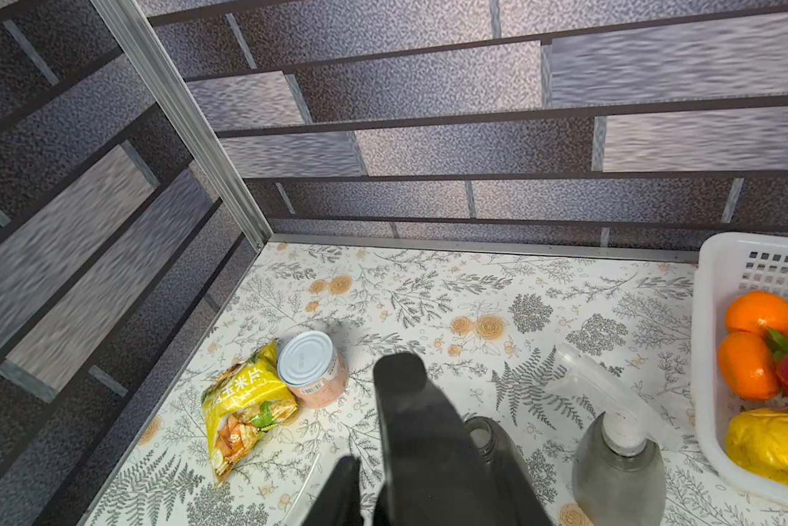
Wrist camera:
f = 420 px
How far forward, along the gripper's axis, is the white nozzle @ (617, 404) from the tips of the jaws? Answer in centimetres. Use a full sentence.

Only counting the approach direction, the white nozzle @ (617, 404) is forward of the fingertip plane by 15.4 centimetres.

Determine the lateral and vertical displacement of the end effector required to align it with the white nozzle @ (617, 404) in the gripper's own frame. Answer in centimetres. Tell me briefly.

Shift 13.6 centimetres to the right and 14.1 centimetres down.

